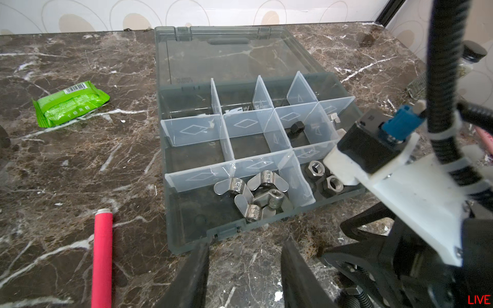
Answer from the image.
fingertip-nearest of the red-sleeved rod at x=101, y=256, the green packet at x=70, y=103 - the red-sleeved rod
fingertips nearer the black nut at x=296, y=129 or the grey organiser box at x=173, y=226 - the grey organiser box
